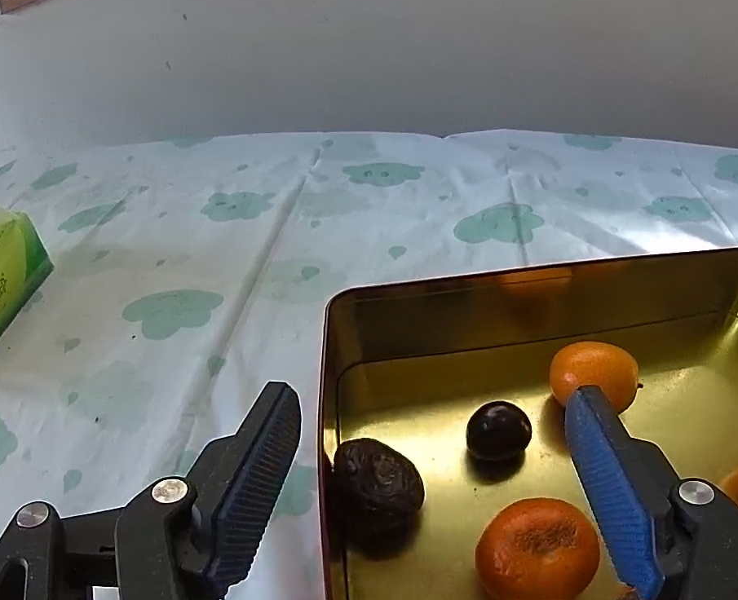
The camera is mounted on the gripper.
I want to know how far the point at x=384, y=550 is from the camera. 176 mm
How much depth separates the point at x=397, y=580 from the point at x=263, y=326? 113 mm
Give me the depth of the point at x=238, y=213. 376 mm
What's the distance from my viewpoint to the point at x=620, y=198? 352 mm
